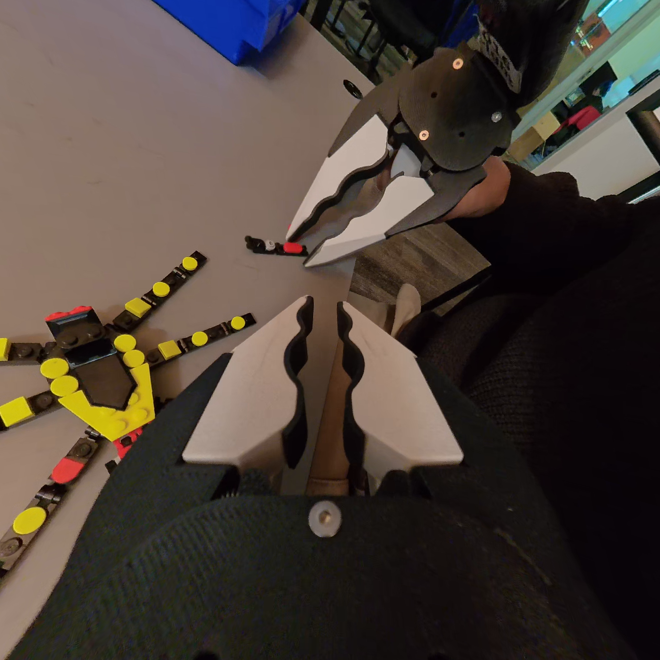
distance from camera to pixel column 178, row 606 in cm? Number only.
4.1

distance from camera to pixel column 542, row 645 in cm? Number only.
3.8

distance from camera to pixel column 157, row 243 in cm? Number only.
16.9

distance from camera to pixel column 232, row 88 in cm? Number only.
25.9

